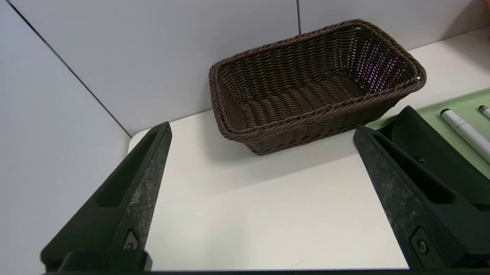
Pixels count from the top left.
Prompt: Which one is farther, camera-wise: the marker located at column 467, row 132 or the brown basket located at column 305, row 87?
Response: brown basket

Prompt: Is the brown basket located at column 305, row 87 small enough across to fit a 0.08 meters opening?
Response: no

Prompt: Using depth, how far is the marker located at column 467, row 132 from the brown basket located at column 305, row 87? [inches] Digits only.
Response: 10.3

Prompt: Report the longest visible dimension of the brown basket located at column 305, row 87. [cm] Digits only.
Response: 29.6

